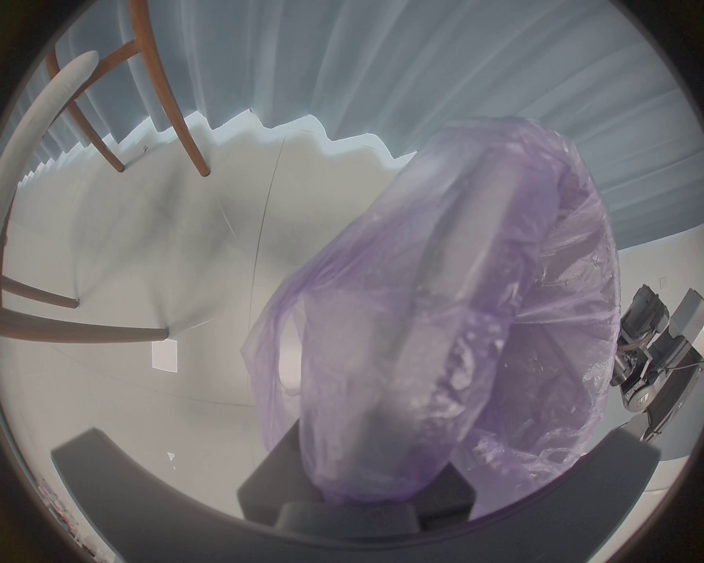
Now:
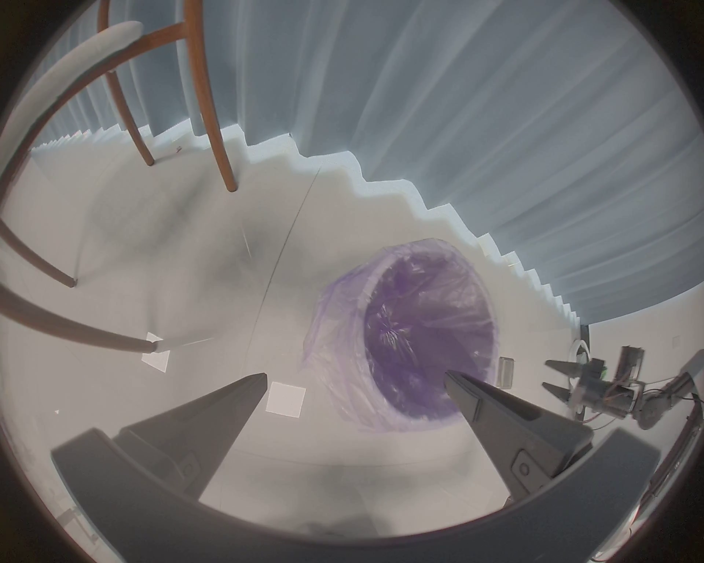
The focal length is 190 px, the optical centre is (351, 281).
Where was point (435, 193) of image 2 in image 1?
[399, 142]
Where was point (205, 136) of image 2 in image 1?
[170, 129]
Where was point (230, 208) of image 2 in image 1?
[207, 192]
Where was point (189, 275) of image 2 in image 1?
[184, 261]
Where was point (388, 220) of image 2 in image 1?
[359, 175]
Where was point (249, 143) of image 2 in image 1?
[212, 127]
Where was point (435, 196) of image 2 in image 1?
[400, 145]
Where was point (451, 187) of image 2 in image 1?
[415, 135]
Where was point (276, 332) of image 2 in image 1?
[272, 293]
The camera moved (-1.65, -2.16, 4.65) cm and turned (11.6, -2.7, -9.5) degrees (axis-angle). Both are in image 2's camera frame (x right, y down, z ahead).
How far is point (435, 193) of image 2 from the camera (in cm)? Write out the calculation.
Same point in image 1: (399, 142)
Lens distortion: too large to triangulate
Depth ≈ 52.3 cm
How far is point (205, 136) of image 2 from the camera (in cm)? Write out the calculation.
Same point in image 1: (170, 129)
Lens distortion: too large to triangulate
Depth ≈ 41.7 cm
